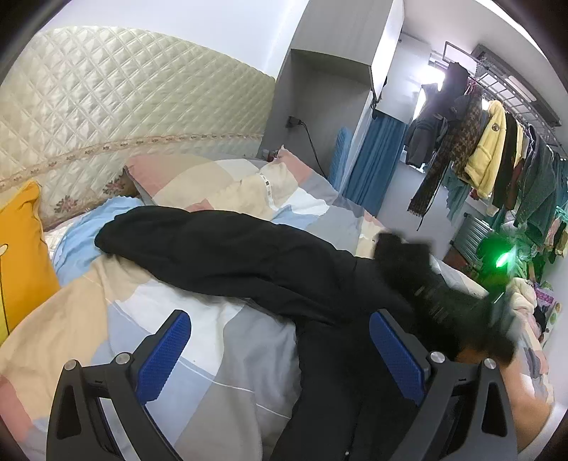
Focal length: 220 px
Q: Is the separation between the point near (330, 92) and the camera under 60 centimetres? (yes/no)
A: no
Q: Judging from the image, how far is the large black garment near (270, 262) from the patchwork bed near (227, 358) in cm?
A: 15.6 centimetres
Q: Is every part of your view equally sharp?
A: No, the area around the person's hands on the right is blurred, while much of the rest of the room is clear.
Q: Let me know the depth of pixel (292, 285). (in cm)
A: 32.4 centimetres
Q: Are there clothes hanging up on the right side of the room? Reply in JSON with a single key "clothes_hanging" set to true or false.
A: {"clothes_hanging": true}
Q: What depth would a depth sensor at the camera report for the quilted cream headboard near (117, 117) in cm?
A: 37.2 centimetres
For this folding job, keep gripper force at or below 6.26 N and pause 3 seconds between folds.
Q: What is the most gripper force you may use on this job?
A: You may use at most 6.26 N of gripper force.
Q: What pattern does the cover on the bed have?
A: Pastel patchwork-like patches
